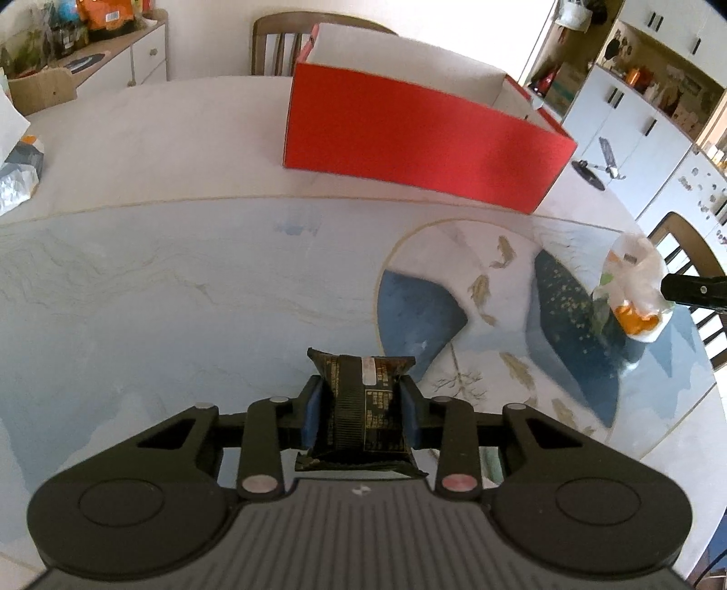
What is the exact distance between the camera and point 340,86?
0.751ft

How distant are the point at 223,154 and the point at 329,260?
17.0 centimetres

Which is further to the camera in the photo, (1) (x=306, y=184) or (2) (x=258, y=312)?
(1) (x=306, y=184)

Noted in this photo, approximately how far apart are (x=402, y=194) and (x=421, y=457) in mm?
236

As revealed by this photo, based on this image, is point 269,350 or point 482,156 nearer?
point 269,350

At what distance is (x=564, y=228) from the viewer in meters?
0.359

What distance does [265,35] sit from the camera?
0.748 meters

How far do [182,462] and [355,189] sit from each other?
0.279 m

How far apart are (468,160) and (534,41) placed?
46.20 inches

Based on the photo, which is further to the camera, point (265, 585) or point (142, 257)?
point (142, 257)

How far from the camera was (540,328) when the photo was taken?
0.843 feet

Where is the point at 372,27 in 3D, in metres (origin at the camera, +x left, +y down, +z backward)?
(-0.038, -0.856, -0.804)

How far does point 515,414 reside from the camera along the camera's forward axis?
0.088m

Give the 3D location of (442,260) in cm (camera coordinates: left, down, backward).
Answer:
(-6.8, -3.4, -27.4)

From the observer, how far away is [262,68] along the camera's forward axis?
849 mm

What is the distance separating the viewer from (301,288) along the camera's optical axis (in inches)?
9.02

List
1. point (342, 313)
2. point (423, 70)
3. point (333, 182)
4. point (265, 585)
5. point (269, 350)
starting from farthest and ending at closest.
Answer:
point (423, 70) → point (333, 182) → point (342, 313) → point (269, 350) → point (265, 585)

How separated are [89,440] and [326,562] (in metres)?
0.186

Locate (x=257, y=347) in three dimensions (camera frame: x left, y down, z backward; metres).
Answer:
(0.062, 0.028, -0.198)

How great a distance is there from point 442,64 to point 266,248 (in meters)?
0.365

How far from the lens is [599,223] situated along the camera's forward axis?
1.316 feet

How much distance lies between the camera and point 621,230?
1.374ft

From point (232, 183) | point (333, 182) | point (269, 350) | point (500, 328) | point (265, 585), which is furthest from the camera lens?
point (333, 182)
